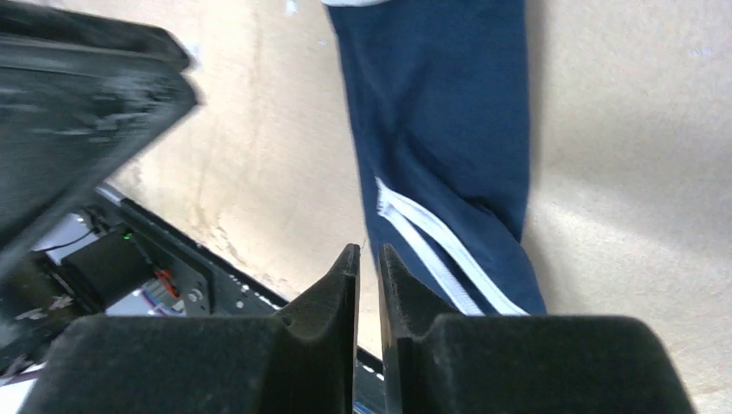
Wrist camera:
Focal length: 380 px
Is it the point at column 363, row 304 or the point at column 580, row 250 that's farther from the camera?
It would be the point at column 363, row 304.
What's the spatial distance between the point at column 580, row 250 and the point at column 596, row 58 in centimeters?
roughly 8.2 centimetres
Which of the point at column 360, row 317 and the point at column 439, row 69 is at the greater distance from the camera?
Looks like the point at column 360, row 317.
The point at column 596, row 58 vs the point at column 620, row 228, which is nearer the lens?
The point at column 596, row 58 is in front.
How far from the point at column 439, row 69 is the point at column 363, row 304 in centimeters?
Looks like 17.5 centimetres.
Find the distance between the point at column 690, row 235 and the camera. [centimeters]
Around 14.2 centimetres.
